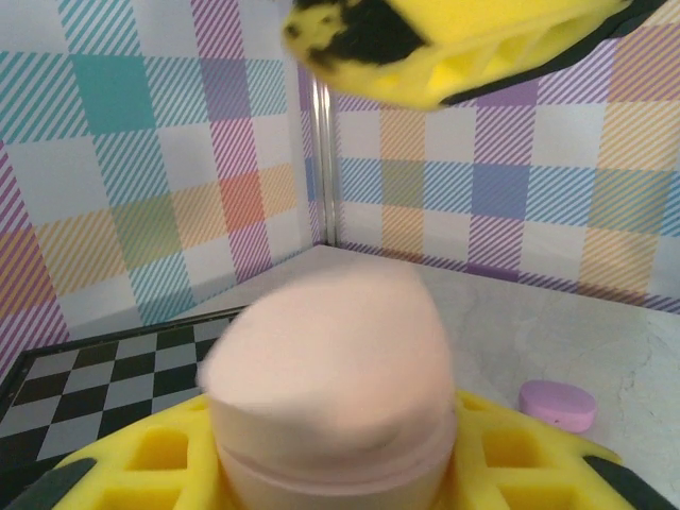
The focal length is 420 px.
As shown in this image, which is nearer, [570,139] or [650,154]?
[650,154]

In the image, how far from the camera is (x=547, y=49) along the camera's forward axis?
0.087 meters

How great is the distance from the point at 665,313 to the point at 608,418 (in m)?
0.243

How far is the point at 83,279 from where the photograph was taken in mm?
509

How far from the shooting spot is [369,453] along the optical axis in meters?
0.048

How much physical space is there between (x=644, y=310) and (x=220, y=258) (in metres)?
0.606

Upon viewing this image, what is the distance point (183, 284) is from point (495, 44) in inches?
24.26

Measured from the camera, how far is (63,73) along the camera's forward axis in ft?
1.503

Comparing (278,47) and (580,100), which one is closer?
(580,100)

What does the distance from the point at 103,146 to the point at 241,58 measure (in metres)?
0.267

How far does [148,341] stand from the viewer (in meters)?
0.454

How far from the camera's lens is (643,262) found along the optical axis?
0.591 m

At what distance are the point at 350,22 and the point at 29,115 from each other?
1.652 ft

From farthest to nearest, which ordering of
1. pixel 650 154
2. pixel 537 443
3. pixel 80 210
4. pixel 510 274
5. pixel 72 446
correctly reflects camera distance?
1. pixel 510 274
2. pixel 650 154
3. pixel 80 210
4. pixel 72 446
5. pixel 537 443

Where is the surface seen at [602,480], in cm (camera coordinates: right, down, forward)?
(3.7, 3.1, 5.6)

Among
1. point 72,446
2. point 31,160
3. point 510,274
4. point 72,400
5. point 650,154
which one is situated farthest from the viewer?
point 510,274

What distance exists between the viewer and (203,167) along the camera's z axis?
24.75 inches

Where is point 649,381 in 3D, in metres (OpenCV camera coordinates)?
(0.310, 0.123, 0.406)

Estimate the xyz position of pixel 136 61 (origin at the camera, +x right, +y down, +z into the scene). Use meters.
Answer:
(-0.249, -0.246, 0.521)

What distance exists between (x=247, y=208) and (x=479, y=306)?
40.5 cm

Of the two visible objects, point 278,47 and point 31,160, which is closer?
point 31,160

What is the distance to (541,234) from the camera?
662 millimetres

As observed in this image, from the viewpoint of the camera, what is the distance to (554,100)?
0.594 m
